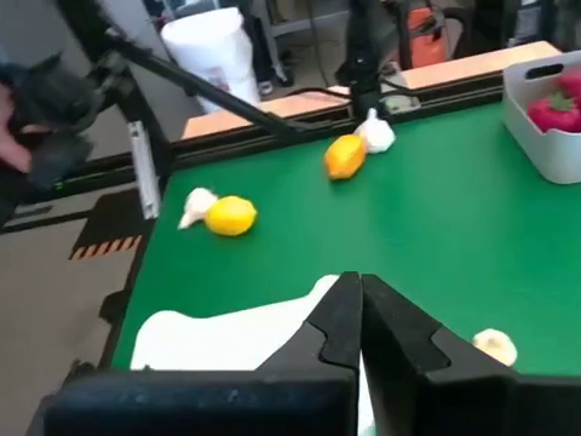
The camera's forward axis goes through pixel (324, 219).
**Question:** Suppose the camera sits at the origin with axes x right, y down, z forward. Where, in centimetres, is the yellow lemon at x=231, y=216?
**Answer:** (-12.3, -0.5, 51.3)

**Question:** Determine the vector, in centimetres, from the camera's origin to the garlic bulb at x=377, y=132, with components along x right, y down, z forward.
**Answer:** (7.6, -13.1, 59.4)

